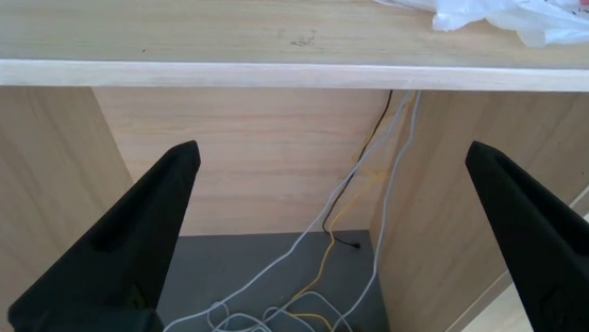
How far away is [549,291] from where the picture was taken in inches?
3.35

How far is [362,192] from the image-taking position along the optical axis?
1082 mm

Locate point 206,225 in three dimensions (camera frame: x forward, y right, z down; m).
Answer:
(1.195, -0.299, 0.202)

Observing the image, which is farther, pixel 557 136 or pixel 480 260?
pixel 480 260

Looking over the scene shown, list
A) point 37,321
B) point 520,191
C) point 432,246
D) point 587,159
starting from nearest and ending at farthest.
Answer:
point 37,321, point 520,191, point 587,159, point 432,246

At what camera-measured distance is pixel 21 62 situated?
0.581ft

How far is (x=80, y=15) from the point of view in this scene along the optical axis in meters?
0.232

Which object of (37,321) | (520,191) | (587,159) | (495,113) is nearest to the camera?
(37,321)

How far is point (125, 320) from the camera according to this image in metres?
0.068

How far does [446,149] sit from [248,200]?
24.73 inches

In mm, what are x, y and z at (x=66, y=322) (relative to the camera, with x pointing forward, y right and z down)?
(66, -42, 29)

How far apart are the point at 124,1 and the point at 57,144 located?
0.554 m

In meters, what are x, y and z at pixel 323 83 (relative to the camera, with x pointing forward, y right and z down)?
(0.191, 0.016, -0.045)

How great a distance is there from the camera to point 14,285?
594 millimetres

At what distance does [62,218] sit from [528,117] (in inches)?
32.75

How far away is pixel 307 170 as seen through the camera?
1.016 meters

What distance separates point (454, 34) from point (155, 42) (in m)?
0.222

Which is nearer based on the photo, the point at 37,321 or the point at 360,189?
the point at 37,321

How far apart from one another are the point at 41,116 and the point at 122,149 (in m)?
0.290

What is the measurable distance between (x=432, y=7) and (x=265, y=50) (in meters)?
0.148

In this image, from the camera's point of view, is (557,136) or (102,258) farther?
(557,136)

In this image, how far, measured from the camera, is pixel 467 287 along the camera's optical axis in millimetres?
637

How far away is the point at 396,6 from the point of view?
295 millimetres
